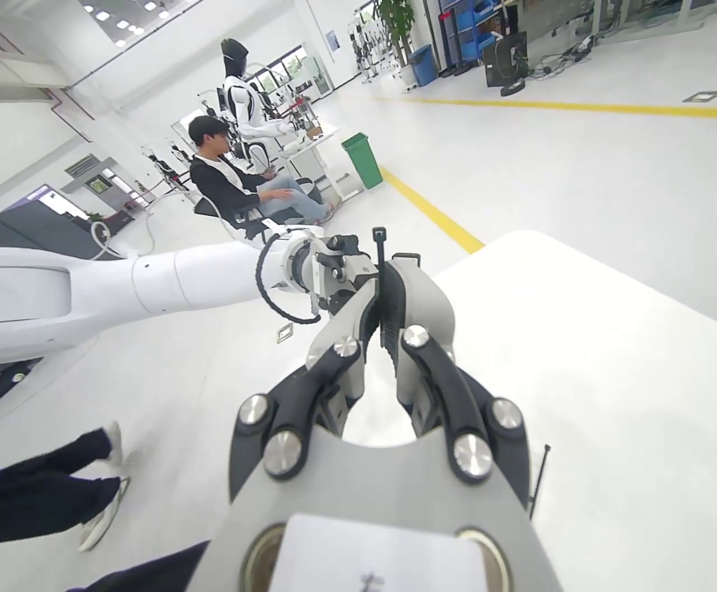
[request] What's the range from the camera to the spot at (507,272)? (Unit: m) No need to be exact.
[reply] 0.5 metres
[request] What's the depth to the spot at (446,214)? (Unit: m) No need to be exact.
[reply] 1.8 metres
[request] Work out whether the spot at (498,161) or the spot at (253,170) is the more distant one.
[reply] the spot at (253,170)
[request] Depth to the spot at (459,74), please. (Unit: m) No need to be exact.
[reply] 4.0 metres
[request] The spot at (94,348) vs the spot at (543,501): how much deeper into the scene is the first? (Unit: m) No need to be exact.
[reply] 2.5 metres
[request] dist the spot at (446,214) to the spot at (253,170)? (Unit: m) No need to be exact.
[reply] 1.9 metres
